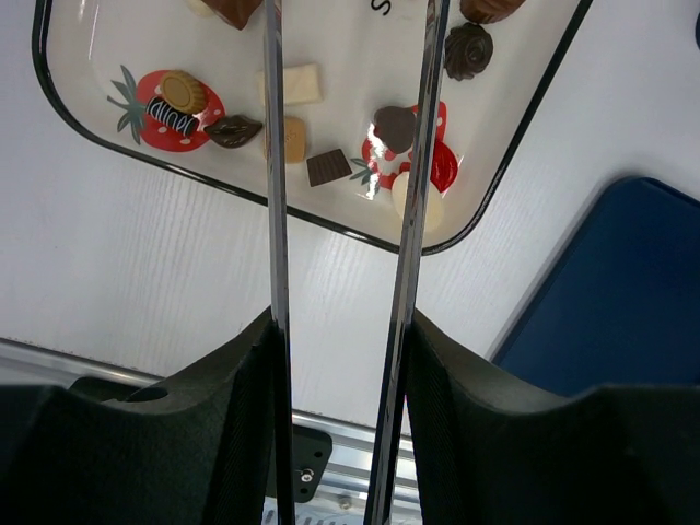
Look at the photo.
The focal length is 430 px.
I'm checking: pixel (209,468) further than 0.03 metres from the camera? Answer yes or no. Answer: yes
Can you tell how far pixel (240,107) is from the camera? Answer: 0.249 metres
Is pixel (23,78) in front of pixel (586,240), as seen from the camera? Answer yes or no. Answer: yes
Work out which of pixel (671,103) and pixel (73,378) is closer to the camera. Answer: pixel (671,103)
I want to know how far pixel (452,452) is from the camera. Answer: 0.081 metres
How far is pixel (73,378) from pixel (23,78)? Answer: 0.203 metres
